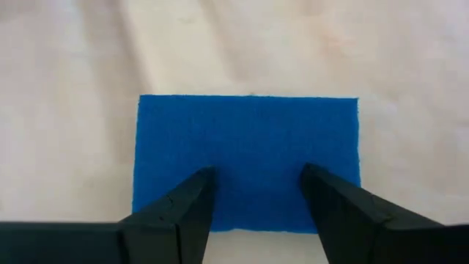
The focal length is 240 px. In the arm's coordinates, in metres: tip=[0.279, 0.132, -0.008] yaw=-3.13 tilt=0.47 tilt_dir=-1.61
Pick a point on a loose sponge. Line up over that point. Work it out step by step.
Loose sponge: pixel (249, 139)
Spot straight below the gripper: (258, 173)
Error right in the image ≈ -0.005 m
Error up in the image ≈ 0.015 m
Image right, in the arm's axes = (cos(yaw), sin(yaw)) = (cos(-3.13), sin(-3.13)) = (-1.000, -0.012)
Image up, in the arm's axes = (-sin(yaw), cos(yaw)) = (0.012, -1.000)
Move = error right × image right + error up × image up = -0.005 × (-1.000, -0.012) + 0.015 × (0.012, -1.000) = (0.005, -0.015) m
Goal = tip + move = (0.279, 0.132) + (0.005, -0.015) = (0.284, 0.117) m
Distance to move = √(0.005² + (-0.015)²) = 0.016 m
Already lined up (within 0.02 m)? 0.016 < 0.02, so yes
